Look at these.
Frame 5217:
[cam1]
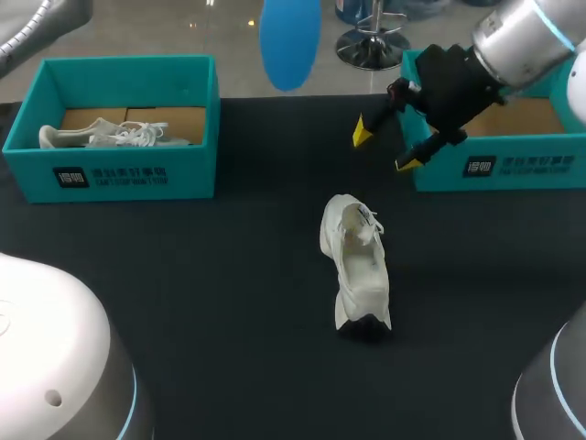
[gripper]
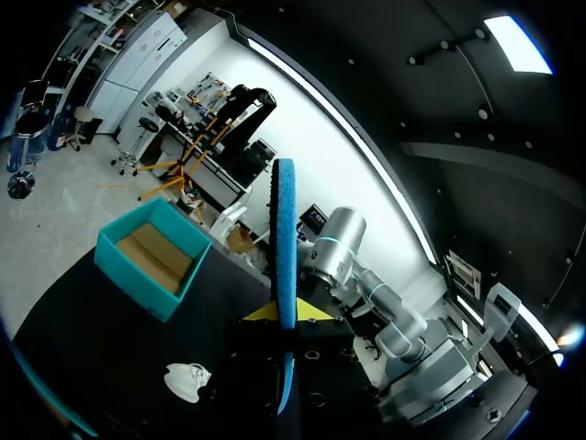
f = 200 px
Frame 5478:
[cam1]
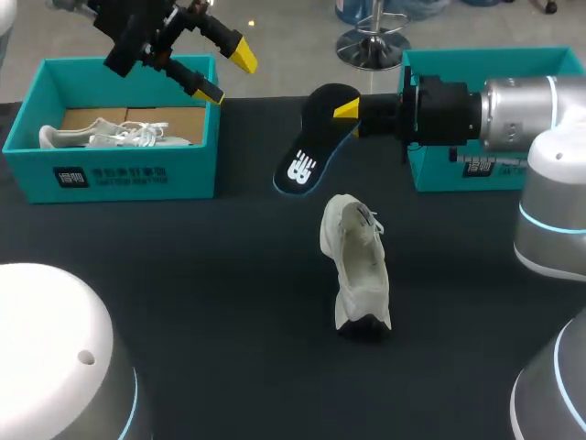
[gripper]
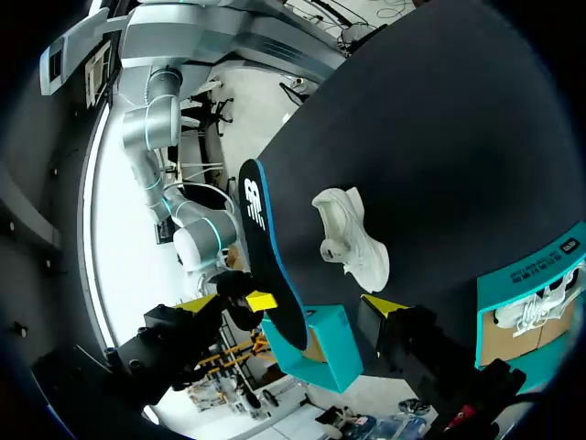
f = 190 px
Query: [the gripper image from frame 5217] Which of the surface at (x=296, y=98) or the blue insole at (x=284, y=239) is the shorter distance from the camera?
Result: the blue insole at (x=284, y=239)
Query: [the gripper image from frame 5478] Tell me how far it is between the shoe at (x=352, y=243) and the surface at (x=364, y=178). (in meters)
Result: 0.2 metres
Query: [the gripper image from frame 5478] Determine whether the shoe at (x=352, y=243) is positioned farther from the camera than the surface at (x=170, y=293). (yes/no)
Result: no
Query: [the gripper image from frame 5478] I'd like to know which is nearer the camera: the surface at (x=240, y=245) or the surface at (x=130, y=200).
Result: the surface at (x=240, y=245)
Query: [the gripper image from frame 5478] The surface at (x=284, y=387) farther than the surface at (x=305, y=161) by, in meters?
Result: 1.5 metres
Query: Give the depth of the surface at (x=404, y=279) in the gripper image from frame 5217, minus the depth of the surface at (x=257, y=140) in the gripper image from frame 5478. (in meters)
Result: 2.1 metres
